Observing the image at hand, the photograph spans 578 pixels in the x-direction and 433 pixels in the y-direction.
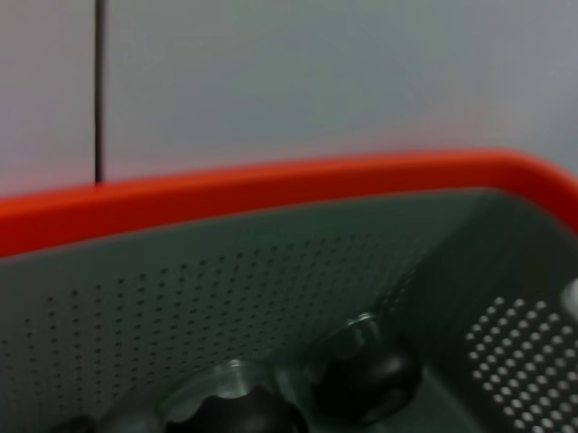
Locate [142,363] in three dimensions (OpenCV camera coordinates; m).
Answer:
(-0.080, 0.082, 0.315)

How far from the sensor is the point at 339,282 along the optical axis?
0.340 m

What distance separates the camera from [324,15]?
216 mm

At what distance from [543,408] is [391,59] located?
241 mm

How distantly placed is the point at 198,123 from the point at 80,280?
8.7cm

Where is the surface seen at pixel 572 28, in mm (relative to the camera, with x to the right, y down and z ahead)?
(157, -105, 302)

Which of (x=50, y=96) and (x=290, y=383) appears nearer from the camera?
(x=50, y=96)

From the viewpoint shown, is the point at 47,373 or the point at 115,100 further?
the point at 47,373

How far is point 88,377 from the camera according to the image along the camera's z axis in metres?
0.300

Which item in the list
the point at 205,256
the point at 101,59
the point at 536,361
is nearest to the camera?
the point at 101,59

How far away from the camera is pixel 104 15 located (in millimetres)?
176

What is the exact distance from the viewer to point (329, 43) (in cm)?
22.7

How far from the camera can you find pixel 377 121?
277 millimetres

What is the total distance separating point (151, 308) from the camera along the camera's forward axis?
28.0cm

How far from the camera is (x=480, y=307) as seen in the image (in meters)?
0.367

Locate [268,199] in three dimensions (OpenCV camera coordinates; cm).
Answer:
(-0.7, -1.0, 26.4)

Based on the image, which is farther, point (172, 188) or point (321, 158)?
point (321, 158)

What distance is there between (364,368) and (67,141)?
0.735ft

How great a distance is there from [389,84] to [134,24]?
5.03 inches

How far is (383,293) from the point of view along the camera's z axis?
0.371 m

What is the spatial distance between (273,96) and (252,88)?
0.46 inches

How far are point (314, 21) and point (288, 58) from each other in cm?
1.7

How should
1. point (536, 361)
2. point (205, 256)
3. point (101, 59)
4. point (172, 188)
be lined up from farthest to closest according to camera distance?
1. point (536, 361)
2. point (205, 256)
3. point (172, 188)
4. point (101, 59)
